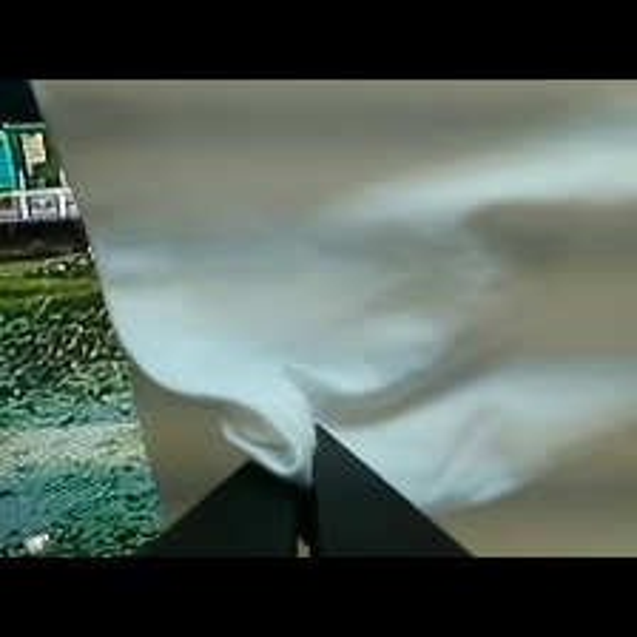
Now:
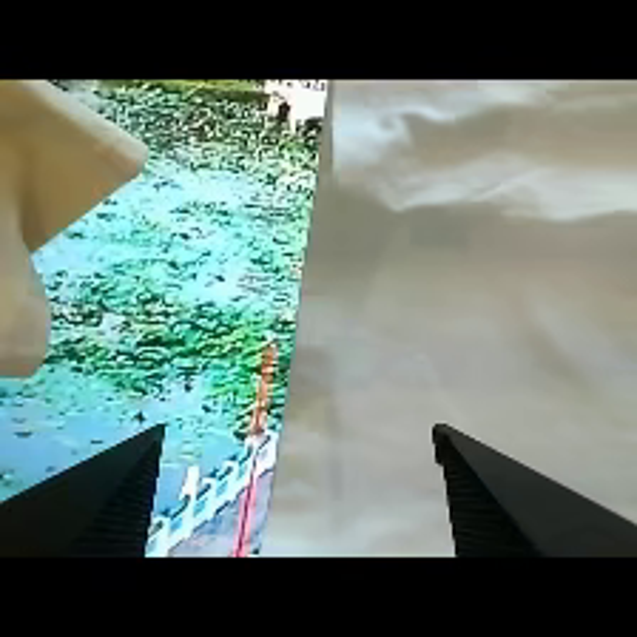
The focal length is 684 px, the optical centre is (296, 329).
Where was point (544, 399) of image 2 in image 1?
out of view
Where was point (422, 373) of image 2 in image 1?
out of view
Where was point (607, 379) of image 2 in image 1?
out of view
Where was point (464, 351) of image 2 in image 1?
out of view
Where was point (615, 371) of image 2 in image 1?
out of view
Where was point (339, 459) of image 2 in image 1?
out of view
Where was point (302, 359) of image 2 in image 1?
out of view
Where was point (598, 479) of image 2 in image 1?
out of view
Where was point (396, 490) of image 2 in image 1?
out of view
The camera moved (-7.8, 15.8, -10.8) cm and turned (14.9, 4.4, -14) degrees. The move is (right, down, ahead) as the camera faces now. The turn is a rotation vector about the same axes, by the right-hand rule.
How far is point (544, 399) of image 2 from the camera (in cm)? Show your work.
Match in image 1: out of view, so can't triangulate
Estimated depth ≈ 30.4 cm
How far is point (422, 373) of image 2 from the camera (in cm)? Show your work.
Match in image 1: out of view, so can't triangulate
Estimated depth ≈ 30.6 cm
